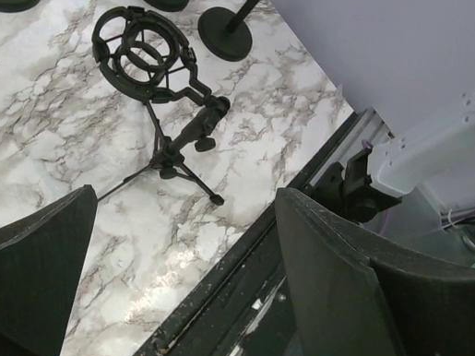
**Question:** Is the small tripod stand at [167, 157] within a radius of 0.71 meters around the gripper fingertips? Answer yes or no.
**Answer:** yes

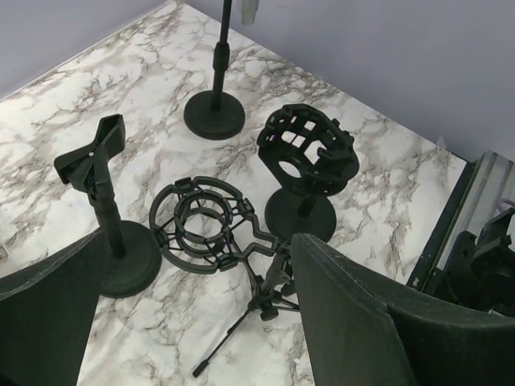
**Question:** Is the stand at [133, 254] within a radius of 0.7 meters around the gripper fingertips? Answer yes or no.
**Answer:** yes

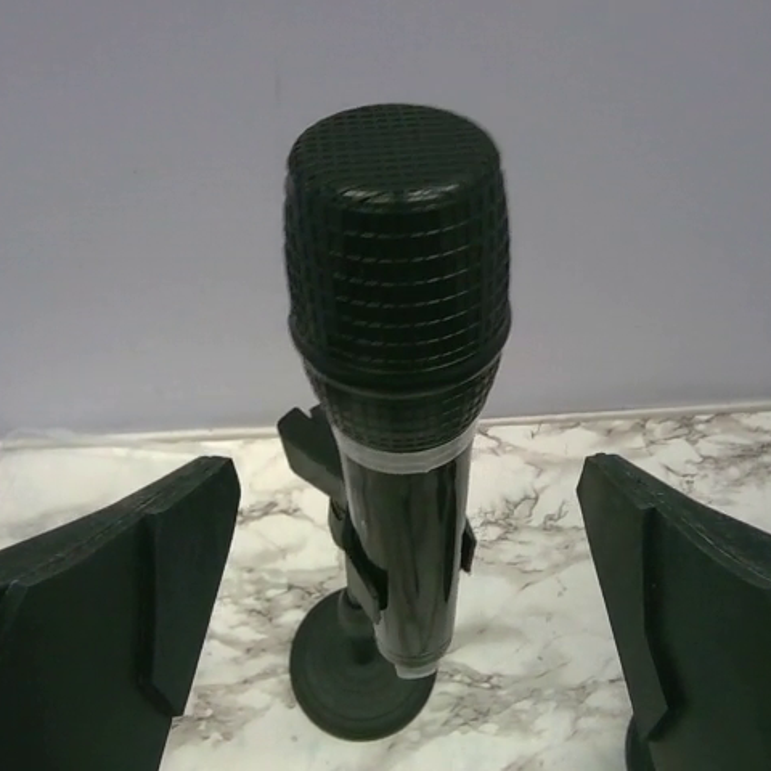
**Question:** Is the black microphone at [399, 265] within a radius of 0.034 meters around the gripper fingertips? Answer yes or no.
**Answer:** no

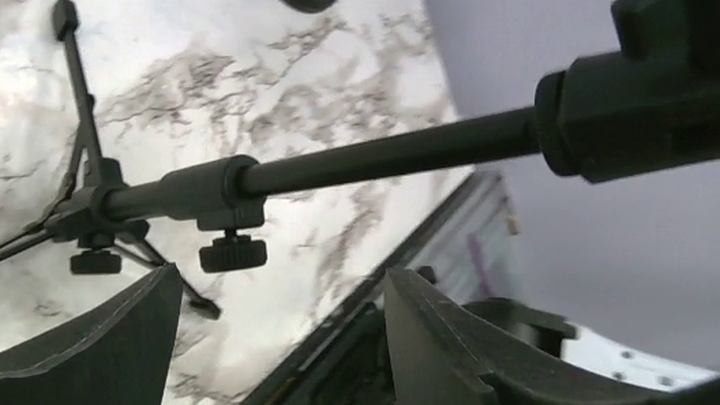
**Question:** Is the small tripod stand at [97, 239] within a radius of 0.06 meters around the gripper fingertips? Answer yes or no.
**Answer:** no

